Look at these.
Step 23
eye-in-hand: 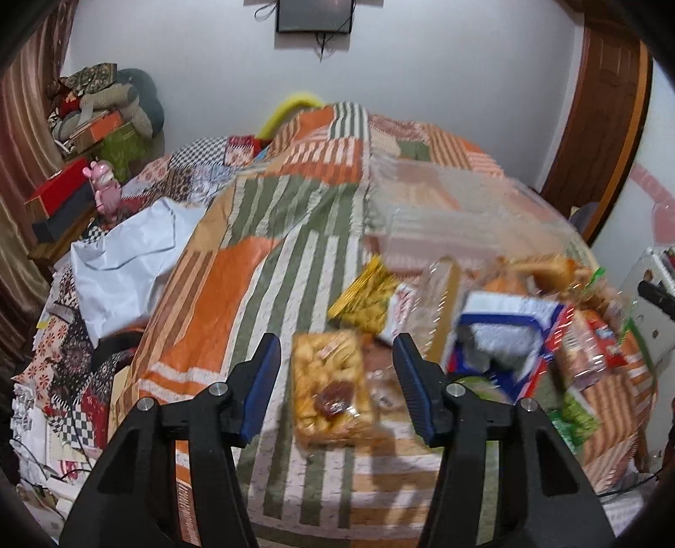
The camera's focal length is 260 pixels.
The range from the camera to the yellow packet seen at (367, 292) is 8.0 inches.
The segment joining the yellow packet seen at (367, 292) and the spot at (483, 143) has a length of 77.9 inches.
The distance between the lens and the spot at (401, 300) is 8.0 inches.
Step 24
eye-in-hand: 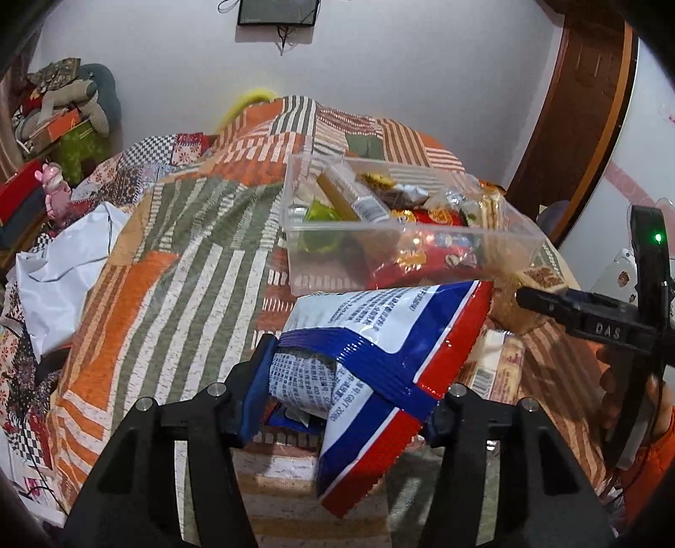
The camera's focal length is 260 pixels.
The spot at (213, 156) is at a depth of 18.4 inches.
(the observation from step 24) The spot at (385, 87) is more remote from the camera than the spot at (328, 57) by 7.7 inches.
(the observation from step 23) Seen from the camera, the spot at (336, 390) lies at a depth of 5.5 inches.
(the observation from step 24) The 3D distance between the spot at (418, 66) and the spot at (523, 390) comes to 67.9 inches.
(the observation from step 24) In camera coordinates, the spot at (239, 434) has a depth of 2.5 inches.
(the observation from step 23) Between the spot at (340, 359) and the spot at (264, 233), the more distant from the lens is the spot at (264, 233).
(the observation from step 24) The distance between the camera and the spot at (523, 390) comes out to 5.9 inches.
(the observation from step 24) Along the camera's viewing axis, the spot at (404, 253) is 7.7 inches out.
